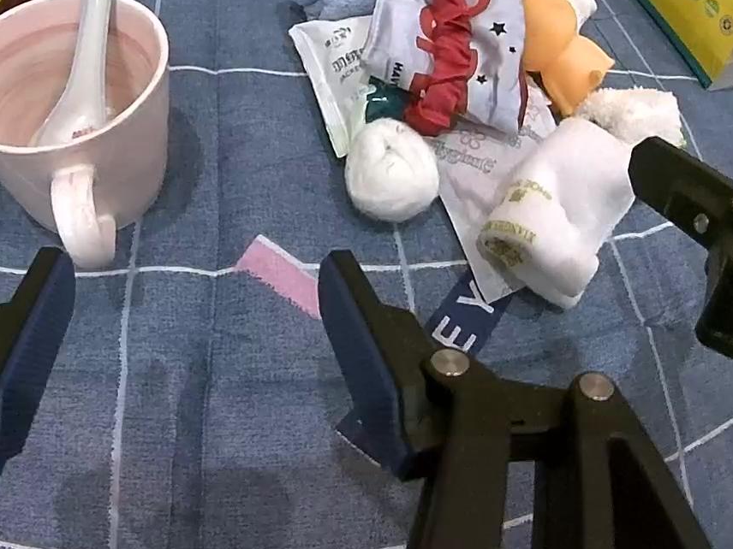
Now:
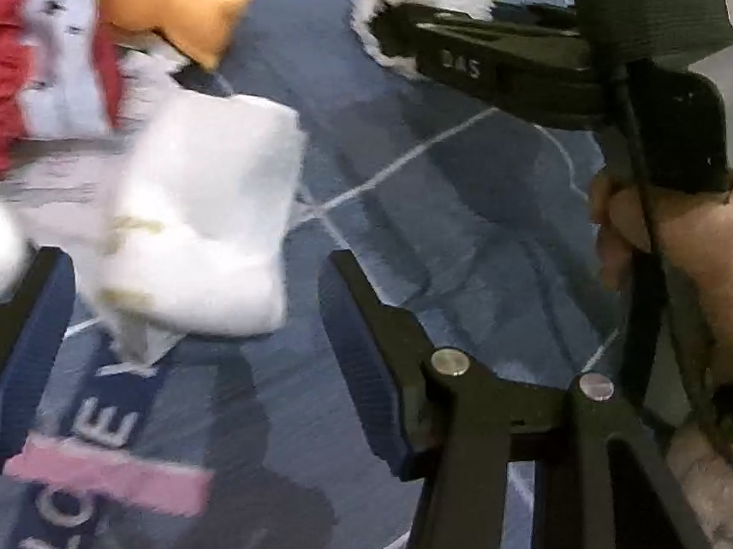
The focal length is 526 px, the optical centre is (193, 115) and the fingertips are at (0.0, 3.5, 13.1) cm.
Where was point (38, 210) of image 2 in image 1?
[451, 166]
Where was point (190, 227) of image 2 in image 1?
[563, 210]
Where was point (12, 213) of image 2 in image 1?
[436, 161]
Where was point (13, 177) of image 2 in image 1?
[438, 136]
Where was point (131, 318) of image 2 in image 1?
[494, 264]
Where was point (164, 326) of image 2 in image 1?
[516, 276]
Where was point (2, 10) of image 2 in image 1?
[456, 15]
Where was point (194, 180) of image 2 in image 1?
[575, 177]
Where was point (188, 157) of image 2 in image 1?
[575, 161]
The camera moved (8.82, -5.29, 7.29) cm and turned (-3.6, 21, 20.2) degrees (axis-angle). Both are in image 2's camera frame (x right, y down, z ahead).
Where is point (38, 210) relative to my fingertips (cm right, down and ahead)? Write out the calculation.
In image 1: (451, 166)
Lens distortion: too large to triangulate
Estimated depth ≈ 18.3 cm
Right of the camera ≈ -5.7 cm
Down from the camera ≈ 3.5 cm
From the fingertips = (right, down, depth) - fingertips = (-5.7, 3.5, 18.3) - (0.0, 3.5, 13.1) = (-5.7, 0.0, 5.2) cm
Between the fingers? no
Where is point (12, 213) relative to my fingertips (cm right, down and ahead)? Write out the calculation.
In image 1: (436, 161)
Lens distortion: too large to triangulate
Estimated depth ≈ 17.8 cm
Right of the camera ≈ -6.5 cm
Down from the camera ≈ 3.5 cm
From the fingertips = (right, down, depth) - fingertips = (-6.5, 3.5, 17.8) - (0.0, 3.5, 13.1) = (-6.5, 0.0, 4.7) cm
Between the fingers? no
